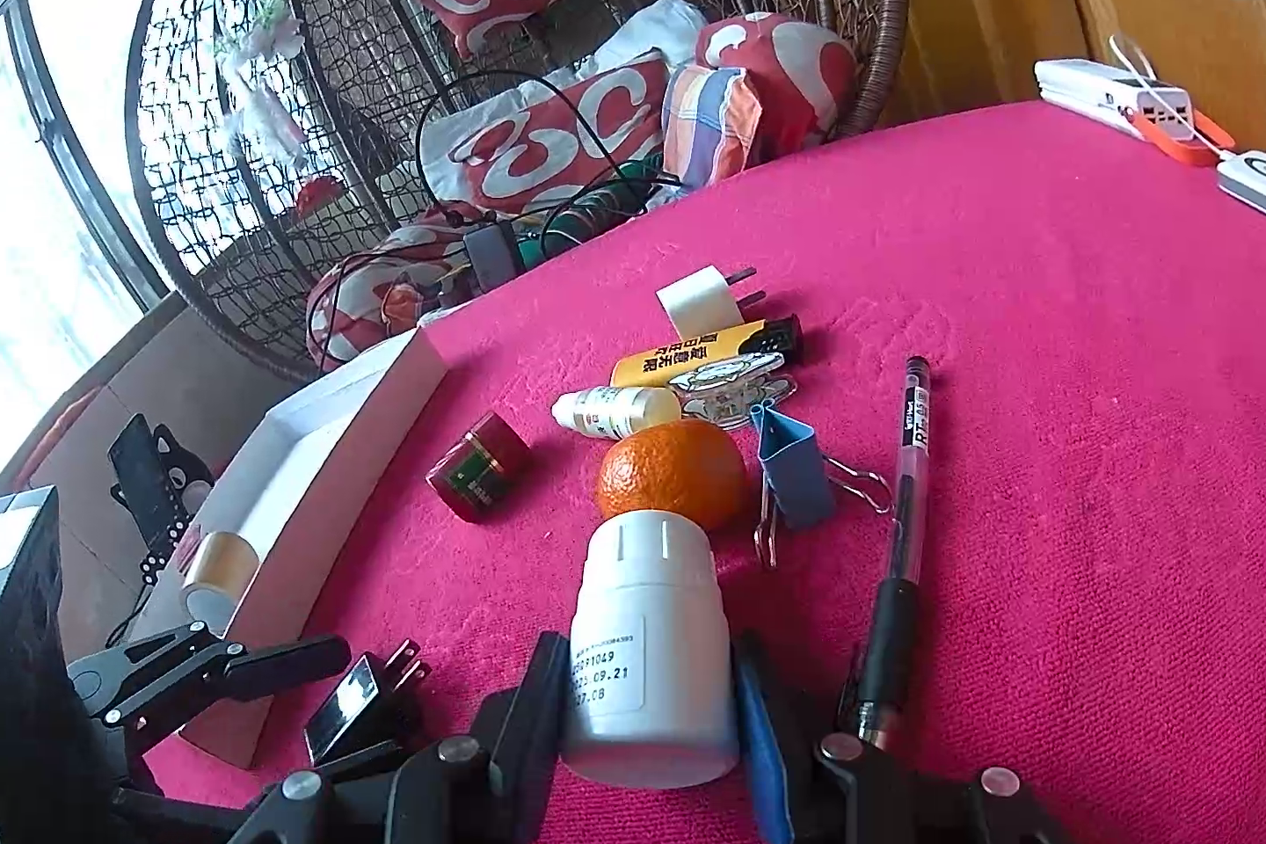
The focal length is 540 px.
the white bottle seen at (651, 709) grasp width	1.3 inches
depth reading for the white bottle seen at (651, 709)	3.6 inches
